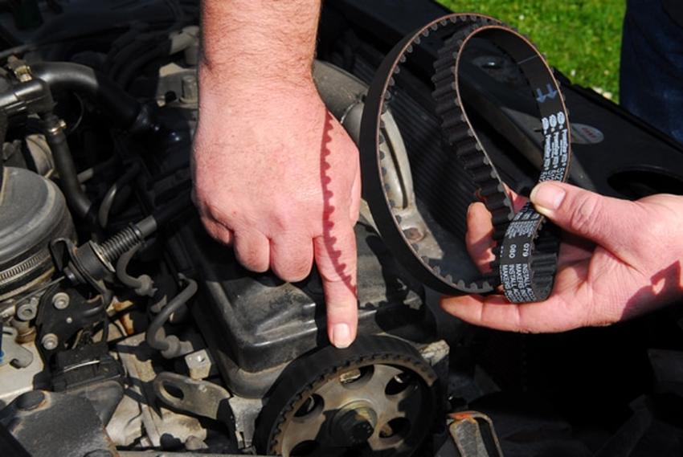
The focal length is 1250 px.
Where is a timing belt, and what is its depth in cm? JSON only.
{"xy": [528, 224], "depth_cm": 96.7}
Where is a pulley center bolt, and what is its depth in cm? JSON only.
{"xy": [353, 424], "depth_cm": 89.0}
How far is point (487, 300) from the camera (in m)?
0.943
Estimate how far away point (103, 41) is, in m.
1.192
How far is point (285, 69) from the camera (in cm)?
83.9
